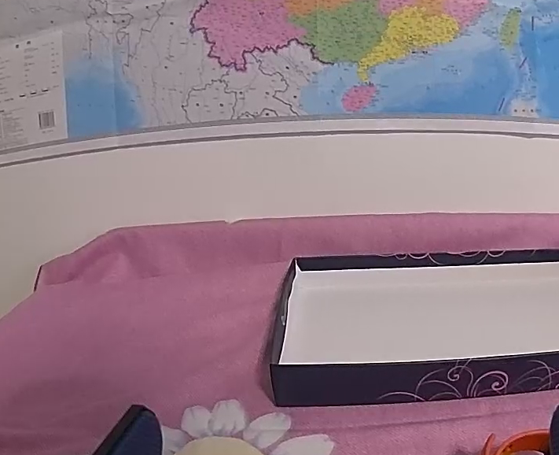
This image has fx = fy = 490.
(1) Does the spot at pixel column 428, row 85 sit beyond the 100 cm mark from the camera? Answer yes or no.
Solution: no
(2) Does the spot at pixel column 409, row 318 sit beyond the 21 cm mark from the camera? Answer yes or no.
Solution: yes
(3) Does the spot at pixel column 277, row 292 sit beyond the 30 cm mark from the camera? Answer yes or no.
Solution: yes
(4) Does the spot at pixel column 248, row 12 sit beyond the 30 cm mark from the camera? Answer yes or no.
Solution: yes
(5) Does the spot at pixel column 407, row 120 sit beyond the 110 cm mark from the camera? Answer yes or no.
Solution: no
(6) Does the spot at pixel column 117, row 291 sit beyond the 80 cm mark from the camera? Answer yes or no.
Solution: no
